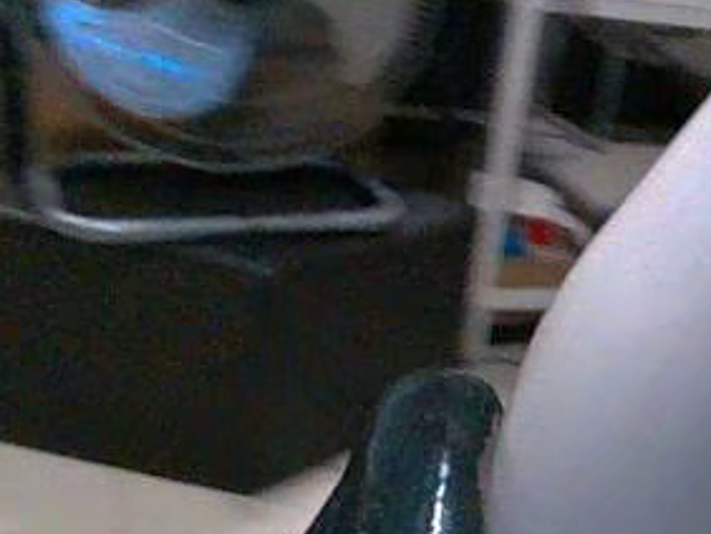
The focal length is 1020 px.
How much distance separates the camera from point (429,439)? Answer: 7.3 cm
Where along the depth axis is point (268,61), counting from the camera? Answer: 108.6 cm
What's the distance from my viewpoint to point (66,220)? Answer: 107.1 cm
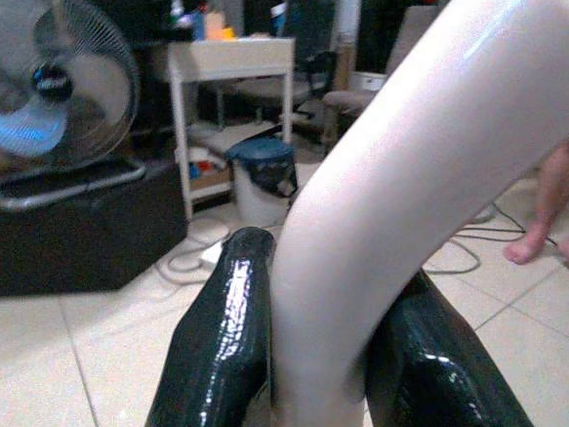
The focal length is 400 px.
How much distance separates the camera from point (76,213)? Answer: 100.2 cm
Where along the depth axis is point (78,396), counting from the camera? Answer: 84.4 cm
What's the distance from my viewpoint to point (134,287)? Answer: 113.3 cm
